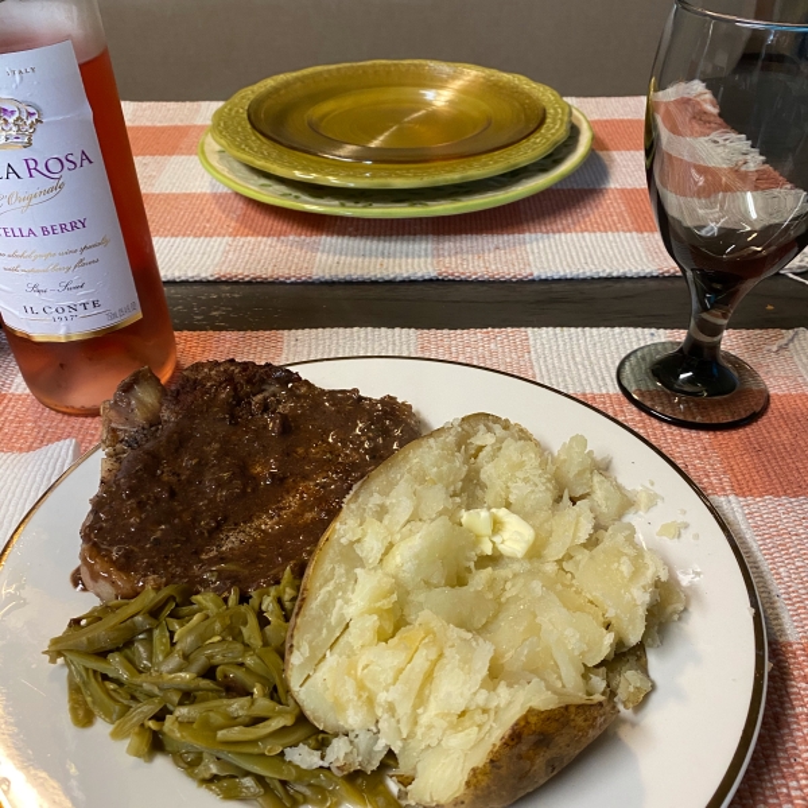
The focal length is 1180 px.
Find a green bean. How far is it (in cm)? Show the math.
Pixel: (113, 624)
Opposite edges: (49, 649), (182, 587)
Size in pixels = sqrt((182 - 49)^2 + (649 - 587)^2) = 147 px
Physical size ≈ 5.4 cm
Depth = focal length * physical size / size in pixels = 1180 * 5.4 / 147 = 43.3 cm
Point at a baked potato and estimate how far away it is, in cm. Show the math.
Pixel: (474, 616)
Opposite edges: (348, 769), (598, 462)
Size in pixels = sqrt((598 - 348)^2 + (769 - 462)^2) = 396 px
Physical size ≈ 13.9 cm
Depth = focal length * physical size / size in pixels = 1180 * 13.9 / 396 = 41.4 cm
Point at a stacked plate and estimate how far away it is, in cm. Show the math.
Pixel: (393, 138)
Opposite edges: (199, 146), (590, 135)
Size in pixels = sqrt((590 - 199)^2 + (146 - 135)^2) = 391 px
Physical size ≈ 23.1 cm
Depth = focal length * physical size / size in pixels = 1180 * 23.1 / 391 = 69.7 cm
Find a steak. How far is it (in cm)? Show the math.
Pixel: (228, 477)
Opposite edges: (82, 536), (408, 404)
Size in pixels = sqrt((408 - 82)^2 + (536 - 404)^2) = 352 px
Physical size ≈ 14.2 cm
Depth = focal length * physical size / size in pixels = 1180 * 14.2 / 352 = 47.6 cm
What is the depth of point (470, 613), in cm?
41.4
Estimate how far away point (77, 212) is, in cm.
49.7
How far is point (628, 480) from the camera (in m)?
0.472
